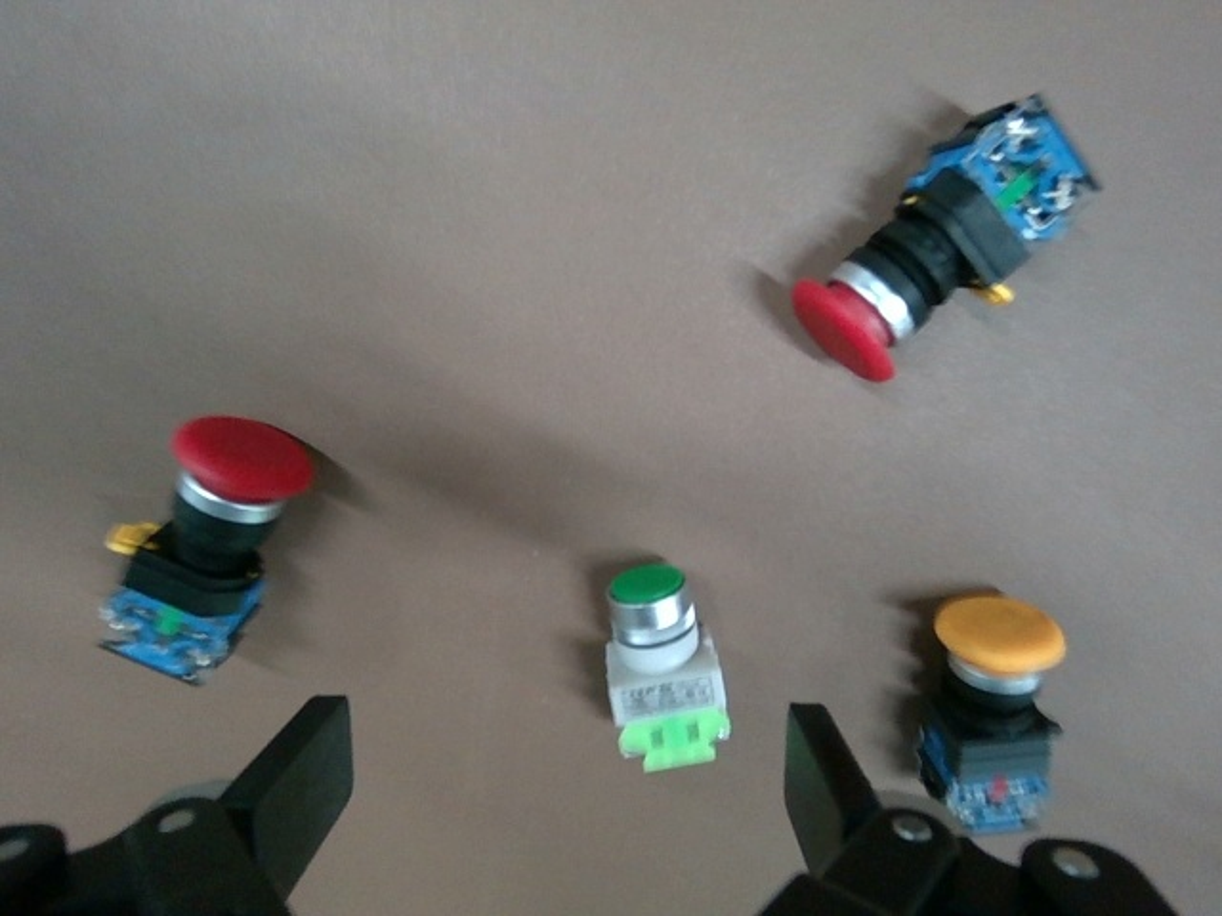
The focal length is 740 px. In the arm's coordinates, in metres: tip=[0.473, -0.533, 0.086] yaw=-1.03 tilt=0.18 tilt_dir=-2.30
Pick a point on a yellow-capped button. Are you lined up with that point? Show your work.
Yellow-capped button: pixel (993, 689)
Spot straight below the gripper: (571, 580)
Gap right in the picture ≈ 0.135 m
Gap up in the picture ≈ -0.032 m
Picture right, in the arm's axes = (cos(yaw), sin(yaw)) = (cos(-1.03), sin(-1.03)) = (0.515, -0.857)
Picture up, in the arm's axes = (-sin(yaw), cos(yaw)) = (0.857, 0.515)
Move = gap right × picture right + gap up × picture up = 0.135 × (0.515, -0.857) + (-0.032) × (0.857, 0.515) = (0.042, -0.132) m
Target = tip + move = (0.473, -0.533) + (0.042, -0.132) = (0.515, -0.665) m
Length of the move = √(0.042² + (-0.132)²) = 0.139 m
Lined up (within 0.02 m)? 0.139 ≥ 0.02, so no
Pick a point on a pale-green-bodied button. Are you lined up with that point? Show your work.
Pale-green-bodied button: pixel (665, 668)
Spot straight below the gripper: (571, 580)
Gap right in the picture ≈ 0.029 m
Gap up in the picture ≈ -0.020 m
Picture right, in the arm's axes = (cos(yaw), sin(yaw)) = (cos(-1.03), sin(-1.03)) = (0.515, -0.857)
Picture up, in the arm's axes = (-sin(yaw), cos(yaw)) = (0.857, 0.515)
Move = gap right × picture right + gap up × picture up = 0.029 × (0.515, -0.857) + (-0.020) × (0.857, 0.515) = (-0.002, -0.035) m
Target = tip + move = (0.473, -0.533) + (-0.002, -0.035) = (0.471, -0.568) m
Length of the move = √((-0.002)² + (-0.035)²) = 0.035 m
Lined up (within 0.02 m)? 0.035 ≥ 0.02, so no
